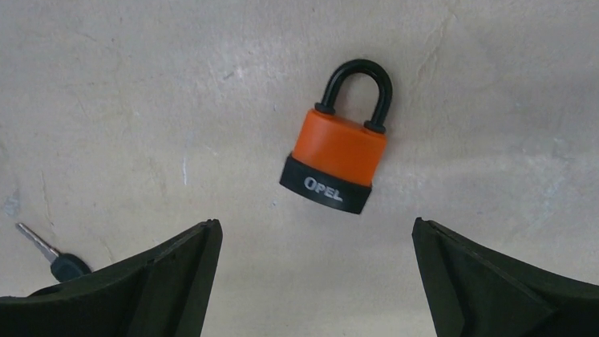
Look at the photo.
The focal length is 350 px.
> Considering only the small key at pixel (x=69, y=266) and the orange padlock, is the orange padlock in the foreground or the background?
the foreground
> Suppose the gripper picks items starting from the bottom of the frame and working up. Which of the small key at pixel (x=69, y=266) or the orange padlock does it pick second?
the orange padlock
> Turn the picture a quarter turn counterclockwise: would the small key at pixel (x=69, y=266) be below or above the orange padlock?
below
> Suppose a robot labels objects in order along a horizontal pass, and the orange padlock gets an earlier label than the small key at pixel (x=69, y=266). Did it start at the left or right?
right
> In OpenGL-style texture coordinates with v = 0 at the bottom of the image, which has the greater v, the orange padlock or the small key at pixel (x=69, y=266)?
the orange padlock
